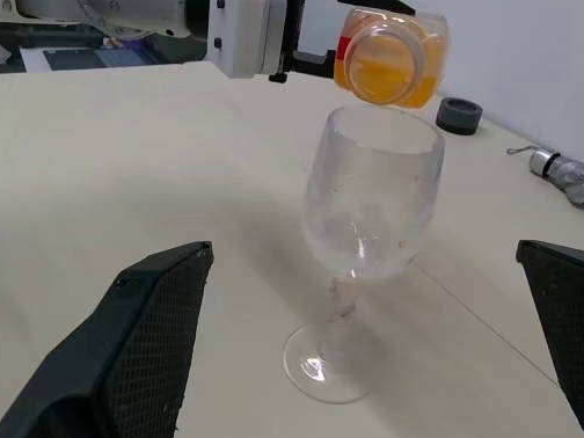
Question: If a torch held at the camera lights two identical objects, which ends up lit more weakly, the bottle at 391,55 or the cap at 458,116?
Answer: the cap

Question: Suppose a cable pulls the bottle at 391,55 and the cap at 458,116 toward the lens at the same speed. Does the cap at 458,116 arrive first?
Answer: no

Question: To blur out the bottle at 391,55 for privacy, which half of the image can stay sharp, left or right?
Answer: left

